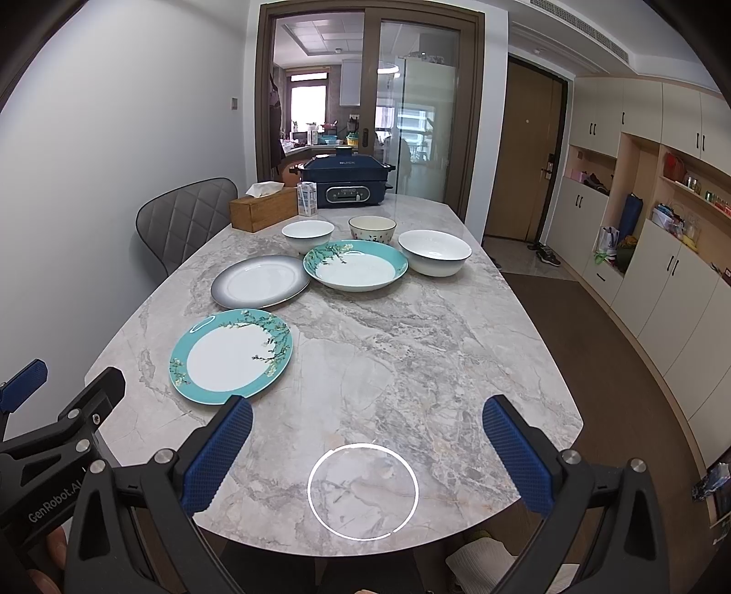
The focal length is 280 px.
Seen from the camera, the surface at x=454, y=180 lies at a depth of 189.9 cm.
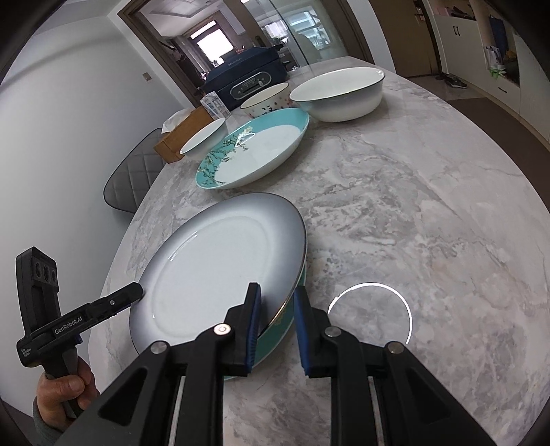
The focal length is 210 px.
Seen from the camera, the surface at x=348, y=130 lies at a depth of 25.9 cm.
